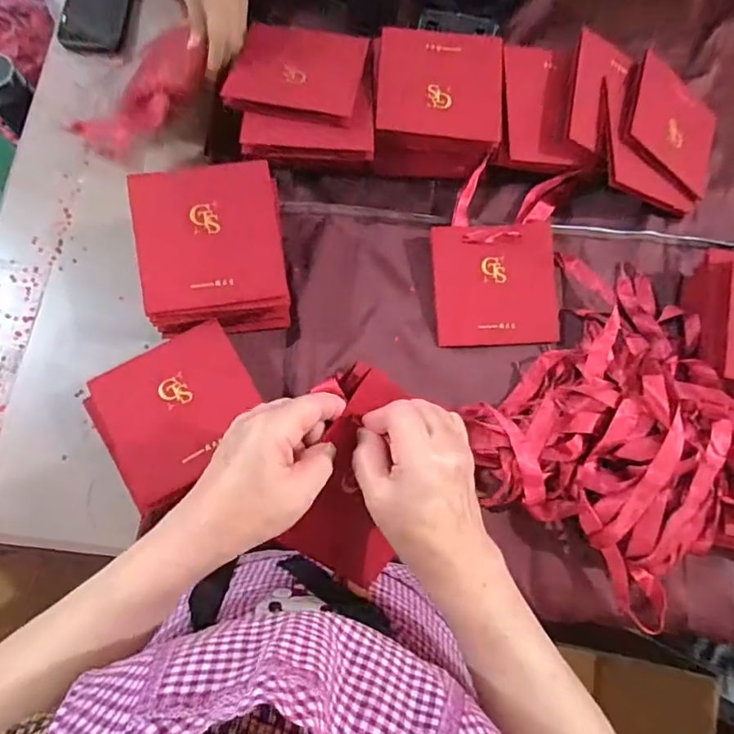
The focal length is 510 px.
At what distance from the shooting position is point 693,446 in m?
0.49

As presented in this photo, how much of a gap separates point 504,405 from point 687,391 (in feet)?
0.57

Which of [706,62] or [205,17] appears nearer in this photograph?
[205,17]

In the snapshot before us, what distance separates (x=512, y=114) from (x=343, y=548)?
509mm

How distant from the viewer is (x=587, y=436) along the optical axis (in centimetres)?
50.9

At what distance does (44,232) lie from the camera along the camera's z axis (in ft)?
1.96

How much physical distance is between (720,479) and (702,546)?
6.7cm

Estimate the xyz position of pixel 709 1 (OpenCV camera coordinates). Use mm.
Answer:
(493, -528, 737)

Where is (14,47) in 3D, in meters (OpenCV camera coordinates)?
(-0.536, -0.485, 0.777)

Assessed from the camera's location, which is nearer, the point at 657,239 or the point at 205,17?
the point at 205,17

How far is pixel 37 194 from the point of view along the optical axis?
0.60m

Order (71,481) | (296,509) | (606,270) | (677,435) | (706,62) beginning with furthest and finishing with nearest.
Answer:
(706,62) → (606,270) → (71,481) → (677,435) → (296,509)

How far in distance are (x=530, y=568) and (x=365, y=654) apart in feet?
1.03

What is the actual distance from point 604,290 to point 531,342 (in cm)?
10.9

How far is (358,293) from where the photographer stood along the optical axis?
593 mm

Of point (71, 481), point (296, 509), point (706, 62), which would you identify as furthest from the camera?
point (706, 62)

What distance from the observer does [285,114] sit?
54.1 centimetres

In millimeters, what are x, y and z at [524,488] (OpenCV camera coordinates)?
(159, 123, 517)

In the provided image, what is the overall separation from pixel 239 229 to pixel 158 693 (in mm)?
421

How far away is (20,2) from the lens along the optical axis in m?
0.77

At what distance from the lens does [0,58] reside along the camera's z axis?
2.263 ft

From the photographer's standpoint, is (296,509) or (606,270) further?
(606,270)

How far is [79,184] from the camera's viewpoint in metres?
0.61
